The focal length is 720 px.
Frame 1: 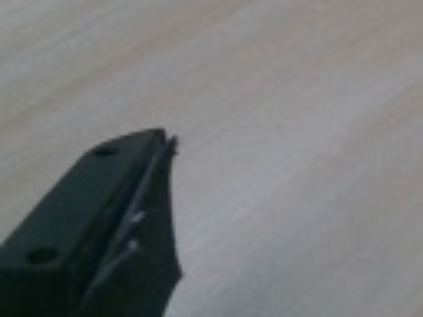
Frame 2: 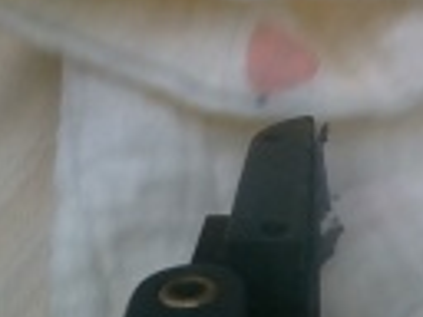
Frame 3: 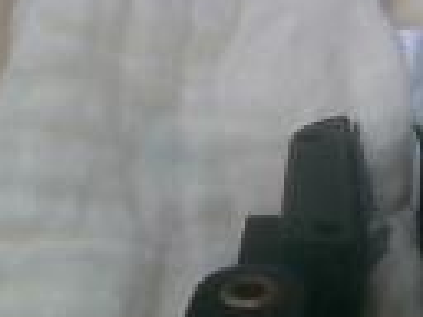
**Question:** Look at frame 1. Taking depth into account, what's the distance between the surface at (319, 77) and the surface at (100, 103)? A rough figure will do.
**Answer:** 5 cm

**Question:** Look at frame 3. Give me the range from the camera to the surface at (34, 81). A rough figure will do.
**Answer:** 14 cm

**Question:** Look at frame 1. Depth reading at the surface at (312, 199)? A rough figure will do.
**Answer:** 16 cm

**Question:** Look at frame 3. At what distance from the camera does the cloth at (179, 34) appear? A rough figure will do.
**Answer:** 15 cm

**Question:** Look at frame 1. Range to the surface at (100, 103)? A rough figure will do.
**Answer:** 16 cm

